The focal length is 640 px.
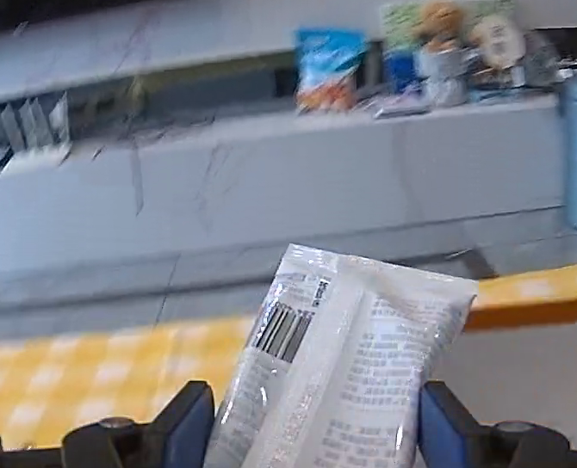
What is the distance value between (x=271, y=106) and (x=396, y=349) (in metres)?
1.80

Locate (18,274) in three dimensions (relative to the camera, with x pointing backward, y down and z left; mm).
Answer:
(-1780, 118, 792)

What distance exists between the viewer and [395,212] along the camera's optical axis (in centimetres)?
173.1

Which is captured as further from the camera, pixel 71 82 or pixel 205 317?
pixel 71 82

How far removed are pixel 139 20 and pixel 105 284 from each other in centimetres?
76.4

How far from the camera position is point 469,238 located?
1.63 metres

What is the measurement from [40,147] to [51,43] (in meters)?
0.32

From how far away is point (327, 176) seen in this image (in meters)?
1.69

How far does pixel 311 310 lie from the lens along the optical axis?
0.465ft

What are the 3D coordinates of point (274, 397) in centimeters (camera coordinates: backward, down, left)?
(-12.8, 3.3, 0.3)

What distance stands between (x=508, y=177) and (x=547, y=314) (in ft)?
4.79

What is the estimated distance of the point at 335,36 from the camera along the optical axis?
1777 millimetres

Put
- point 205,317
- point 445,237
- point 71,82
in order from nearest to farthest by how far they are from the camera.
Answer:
point 205,317 → point 445,237 → point 71,82

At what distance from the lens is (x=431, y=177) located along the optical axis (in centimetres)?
169.5

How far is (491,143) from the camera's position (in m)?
1.66

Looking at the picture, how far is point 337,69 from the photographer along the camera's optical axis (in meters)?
1.79

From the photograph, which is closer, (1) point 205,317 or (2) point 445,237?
(1) point 205,317

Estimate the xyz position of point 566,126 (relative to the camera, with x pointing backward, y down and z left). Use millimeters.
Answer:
(-1564, -282, -721)

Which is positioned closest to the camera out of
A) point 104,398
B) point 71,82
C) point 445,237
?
point 104,398

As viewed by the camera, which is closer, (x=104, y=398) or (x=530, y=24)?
(x=104, y=398)

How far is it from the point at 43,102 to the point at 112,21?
32.6 cm

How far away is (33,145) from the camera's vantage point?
72.44 inches

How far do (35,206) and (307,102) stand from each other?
32.24 inches
